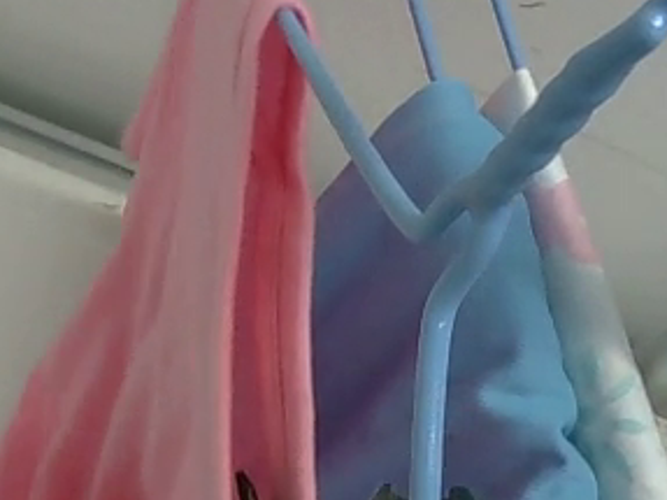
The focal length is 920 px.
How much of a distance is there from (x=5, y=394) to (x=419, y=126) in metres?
0.34

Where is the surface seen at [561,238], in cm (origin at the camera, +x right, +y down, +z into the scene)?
(6.7, -0.3, 26.8)

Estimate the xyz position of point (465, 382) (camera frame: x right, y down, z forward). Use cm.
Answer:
(3.8, 3.8, 25.8)

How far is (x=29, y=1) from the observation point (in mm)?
568

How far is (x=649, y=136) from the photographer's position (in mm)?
540

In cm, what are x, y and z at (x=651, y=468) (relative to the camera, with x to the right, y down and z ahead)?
(9.4, 6.5, 25.9)

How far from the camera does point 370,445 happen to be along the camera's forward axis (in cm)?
29.0

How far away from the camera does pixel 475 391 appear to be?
0.26 metres

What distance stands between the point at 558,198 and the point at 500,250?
0.03 meters

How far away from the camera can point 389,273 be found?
27.9cm

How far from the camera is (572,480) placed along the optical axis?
249mm

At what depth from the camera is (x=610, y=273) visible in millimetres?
649

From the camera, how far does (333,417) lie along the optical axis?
300 millimetres

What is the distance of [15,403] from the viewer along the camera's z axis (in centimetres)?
51.2
